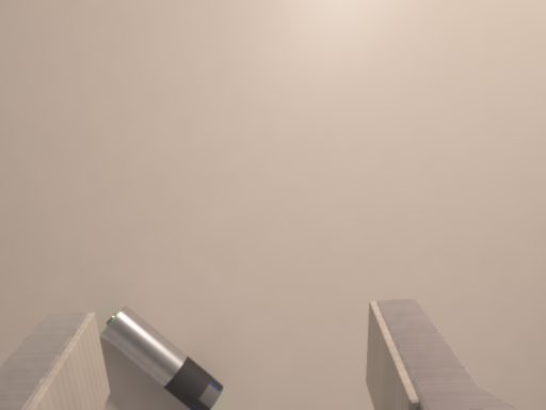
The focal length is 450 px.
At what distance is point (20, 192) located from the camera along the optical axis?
18.2cm

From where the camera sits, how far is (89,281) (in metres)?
0.18

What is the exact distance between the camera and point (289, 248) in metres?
0.20

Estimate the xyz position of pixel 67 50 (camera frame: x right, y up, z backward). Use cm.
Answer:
(-9.0, 6.8, -19.9)

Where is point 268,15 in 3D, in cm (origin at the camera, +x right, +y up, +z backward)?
(-0.2, 9.6, -22.8)

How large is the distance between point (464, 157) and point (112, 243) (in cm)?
18.1

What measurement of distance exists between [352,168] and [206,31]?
9.7cm

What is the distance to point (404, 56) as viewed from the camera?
0.800ft

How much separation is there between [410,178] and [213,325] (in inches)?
4.74

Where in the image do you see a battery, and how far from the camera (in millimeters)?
[161,360], 169 millimeters

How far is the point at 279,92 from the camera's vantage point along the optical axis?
221 millimetres

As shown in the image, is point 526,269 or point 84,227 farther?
point 526,269

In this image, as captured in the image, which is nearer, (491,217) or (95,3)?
(95,3)

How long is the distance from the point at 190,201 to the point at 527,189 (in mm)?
181

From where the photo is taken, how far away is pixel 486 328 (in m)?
0.22

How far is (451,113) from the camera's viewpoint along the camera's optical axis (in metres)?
0.24

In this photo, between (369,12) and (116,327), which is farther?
(369,12)

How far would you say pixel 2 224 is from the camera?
178 millimetres
